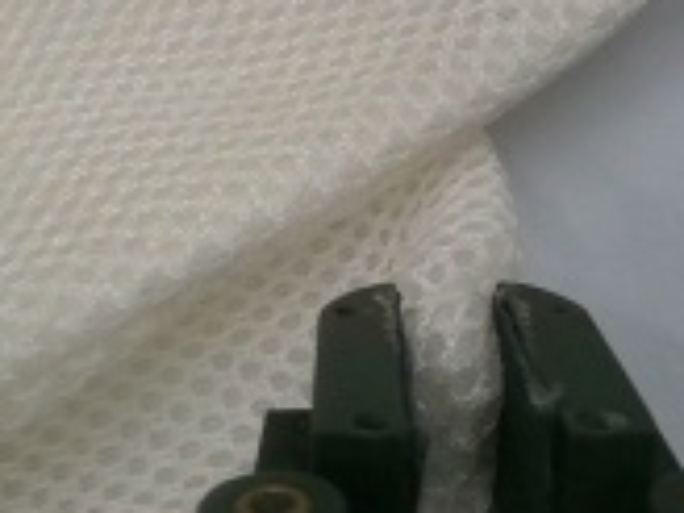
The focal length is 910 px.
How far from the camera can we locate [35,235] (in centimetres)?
13.1

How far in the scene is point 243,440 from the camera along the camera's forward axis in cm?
10.7

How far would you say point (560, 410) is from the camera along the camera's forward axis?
7.3 cm

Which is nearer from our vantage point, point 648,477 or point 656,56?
point 648,477

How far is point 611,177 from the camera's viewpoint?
128 mm

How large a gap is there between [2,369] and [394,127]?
0.057m

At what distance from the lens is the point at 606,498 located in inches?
2.78

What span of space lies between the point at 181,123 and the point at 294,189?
0.092ft

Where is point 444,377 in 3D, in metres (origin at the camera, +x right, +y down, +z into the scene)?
(0.011, 0.013, 0.092)

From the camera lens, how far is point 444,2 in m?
0.124

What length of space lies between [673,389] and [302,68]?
0.067 metres

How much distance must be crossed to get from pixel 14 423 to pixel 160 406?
0.058 ft

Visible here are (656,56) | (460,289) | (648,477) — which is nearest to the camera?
(648,477)

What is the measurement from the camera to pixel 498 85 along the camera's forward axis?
0.116 metres

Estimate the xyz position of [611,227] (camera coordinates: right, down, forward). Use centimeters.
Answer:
(3.7, -0.4, 12.4)

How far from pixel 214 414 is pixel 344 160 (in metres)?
0.036

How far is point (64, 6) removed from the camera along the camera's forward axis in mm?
166

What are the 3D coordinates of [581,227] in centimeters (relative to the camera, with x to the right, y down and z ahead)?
(3.2, -0.4, 12.1)

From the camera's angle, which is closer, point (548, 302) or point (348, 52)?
point (548, 302)

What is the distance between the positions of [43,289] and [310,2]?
0.185 ft

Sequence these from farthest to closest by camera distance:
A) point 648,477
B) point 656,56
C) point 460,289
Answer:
point 656,56 → point 460,289 → point 648,477

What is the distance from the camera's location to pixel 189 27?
0.486 feet
